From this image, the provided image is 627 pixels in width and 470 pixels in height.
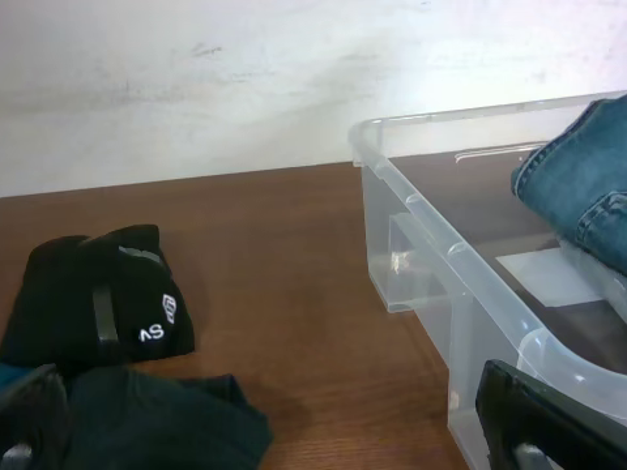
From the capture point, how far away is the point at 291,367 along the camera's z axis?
0.309 meters

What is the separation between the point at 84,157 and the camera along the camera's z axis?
0.579 m

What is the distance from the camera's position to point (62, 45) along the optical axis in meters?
0.506

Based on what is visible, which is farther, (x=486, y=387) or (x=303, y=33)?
(x=303, y=33)

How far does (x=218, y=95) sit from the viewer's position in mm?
566

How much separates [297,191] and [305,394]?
317 millimetres

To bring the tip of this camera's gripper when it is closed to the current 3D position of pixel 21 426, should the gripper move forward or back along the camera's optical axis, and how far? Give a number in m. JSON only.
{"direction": "back", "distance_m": 0.021}

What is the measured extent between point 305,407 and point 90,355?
149mm

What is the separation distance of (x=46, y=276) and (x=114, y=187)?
0.291 m

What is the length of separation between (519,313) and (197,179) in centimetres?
52.2

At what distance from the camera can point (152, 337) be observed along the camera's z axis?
0.296 meters

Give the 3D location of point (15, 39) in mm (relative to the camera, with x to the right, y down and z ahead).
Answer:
(-374, -245, 495)

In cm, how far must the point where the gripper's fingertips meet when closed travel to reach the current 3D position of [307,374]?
22.0

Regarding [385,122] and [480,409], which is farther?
[385,122]

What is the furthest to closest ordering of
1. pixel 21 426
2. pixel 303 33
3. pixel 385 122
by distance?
1. pixel 303 33
2. pixel 385 122
3. pixel 21 426

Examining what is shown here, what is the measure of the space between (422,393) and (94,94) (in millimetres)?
532

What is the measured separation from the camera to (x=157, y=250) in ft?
1.267

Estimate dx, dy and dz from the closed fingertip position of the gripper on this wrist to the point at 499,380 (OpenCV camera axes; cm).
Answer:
(4.8, -0.4, -0.4)

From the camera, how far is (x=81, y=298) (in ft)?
0.987

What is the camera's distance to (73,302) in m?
0.299

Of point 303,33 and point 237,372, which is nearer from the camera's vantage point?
point 237,372

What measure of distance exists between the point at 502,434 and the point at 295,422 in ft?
0.671

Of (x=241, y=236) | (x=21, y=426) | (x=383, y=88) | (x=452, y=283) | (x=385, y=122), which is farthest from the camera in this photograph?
(x=383, y=88)

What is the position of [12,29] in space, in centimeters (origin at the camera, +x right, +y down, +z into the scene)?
(-37.3, -25.6, 48.9)

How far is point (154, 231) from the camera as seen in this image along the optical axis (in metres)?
0.423

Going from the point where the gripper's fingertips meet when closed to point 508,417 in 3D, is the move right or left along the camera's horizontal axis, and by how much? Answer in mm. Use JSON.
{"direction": "right", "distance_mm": 48}

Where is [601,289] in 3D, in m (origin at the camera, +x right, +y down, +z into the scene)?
(0.231, 0.044, 0.362)
